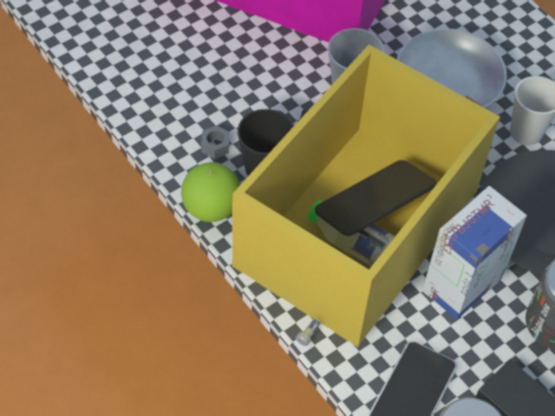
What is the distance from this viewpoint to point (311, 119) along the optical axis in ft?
4.865

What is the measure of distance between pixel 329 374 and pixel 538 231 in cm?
36.3

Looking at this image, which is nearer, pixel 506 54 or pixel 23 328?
pixel 506 54

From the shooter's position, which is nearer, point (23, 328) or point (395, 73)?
point (395, 73)

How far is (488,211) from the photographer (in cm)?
142.9

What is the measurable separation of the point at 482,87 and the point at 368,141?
7.81 inches

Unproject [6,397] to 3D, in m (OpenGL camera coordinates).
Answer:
(-0.493, -0.345, -2.135)

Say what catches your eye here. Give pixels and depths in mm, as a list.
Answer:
- box (473, 252): 1396 mm
- nut (215, 148): 1634 mm

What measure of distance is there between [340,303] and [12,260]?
3.418 feet

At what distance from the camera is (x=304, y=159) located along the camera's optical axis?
154.4 cm

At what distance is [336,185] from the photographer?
1627 mm

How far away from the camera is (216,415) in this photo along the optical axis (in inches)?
83.85

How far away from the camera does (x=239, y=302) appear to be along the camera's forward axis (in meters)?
2.261

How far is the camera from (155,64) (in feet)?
5.710

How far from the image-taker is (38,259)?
2.298m

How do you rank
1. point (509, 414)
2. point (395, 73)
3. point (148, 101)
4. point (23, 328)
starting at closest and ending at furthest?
1. point (509, 414)
2. point (395, 73)
3. point (148, 101)
4. point (23, 328)

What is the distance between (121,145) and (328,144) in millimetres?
298

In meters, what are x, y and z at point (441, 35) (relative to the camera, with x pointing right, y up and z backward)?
(0.245, 0.258, -1.751)
